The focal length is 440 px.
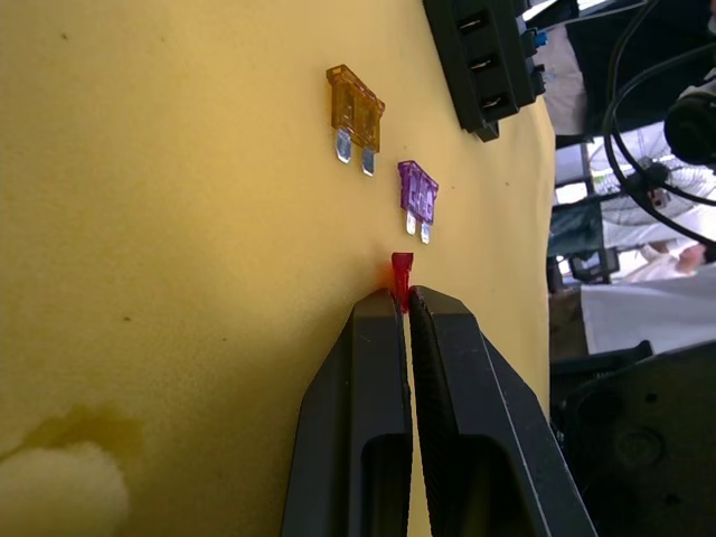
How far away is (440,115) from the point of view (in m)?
0.172

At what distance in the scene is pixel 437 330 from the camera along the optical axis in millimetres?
77

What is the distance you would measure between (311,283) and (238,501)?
0.130 feet

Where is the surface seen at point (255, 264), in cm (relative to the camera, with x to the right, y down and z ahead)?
(-1.7, 0.0, 7.6)

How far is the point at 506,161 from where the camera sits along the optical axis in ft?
0.851

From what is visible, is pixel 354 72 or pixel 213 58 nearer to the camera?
pixel 213 58

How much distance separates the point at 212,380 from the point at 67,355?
0.78 inches

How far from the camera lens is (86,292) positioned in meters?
0.054

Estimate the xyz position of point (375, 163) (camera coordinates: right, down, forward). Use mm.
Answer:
(5, -27, 119)

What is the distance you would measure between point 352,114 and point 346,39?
0.087 ft

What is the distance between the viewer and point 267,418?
72 millimetres

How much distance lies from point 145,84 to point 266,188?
2.6 centimetres

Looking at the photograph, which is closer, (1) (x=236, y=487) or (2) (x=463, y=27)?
(1) (x=236, y=487)

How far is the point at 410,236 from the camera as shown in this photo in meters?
0.130

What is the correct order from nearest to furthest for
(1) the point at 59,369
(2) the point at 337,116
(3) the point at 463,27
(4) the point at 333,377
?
1. (1) the point at 59,369
2. (4) the point at 333,377
3. (2) the point at 337,116
4. (3) the point at 463,27

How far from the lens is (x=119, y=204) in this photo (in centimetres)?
5.9

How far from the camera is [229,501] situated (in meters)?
0.064

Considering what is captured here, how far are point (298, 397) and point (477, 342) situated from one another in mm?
32

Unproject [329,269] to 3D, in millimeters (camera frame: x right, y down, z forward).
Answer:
(-6, 1, 93)

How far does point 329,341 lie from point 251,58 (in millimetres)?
57

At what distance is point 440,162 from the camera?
0.162 metres

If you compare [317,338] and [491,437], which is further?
[317,338]

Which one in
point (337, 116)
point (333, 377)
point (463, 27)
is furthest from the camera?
point (463, 27)
